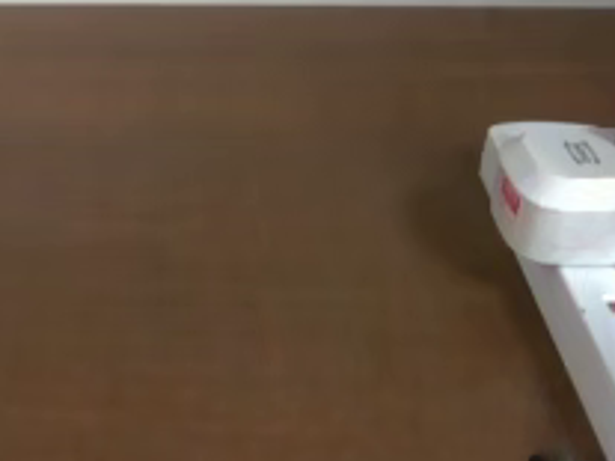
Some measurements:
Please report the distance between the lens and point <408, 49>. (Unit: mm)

586 mm

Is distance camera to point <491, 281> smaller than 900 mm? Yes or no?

yes

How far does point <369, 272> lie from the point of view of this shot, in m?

0.409 m

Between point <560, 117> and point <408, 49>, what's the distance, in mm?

98 mm

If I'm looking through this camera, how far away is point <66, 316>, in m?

0.364 m

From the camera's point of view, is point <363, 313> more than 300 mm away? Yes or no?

yes

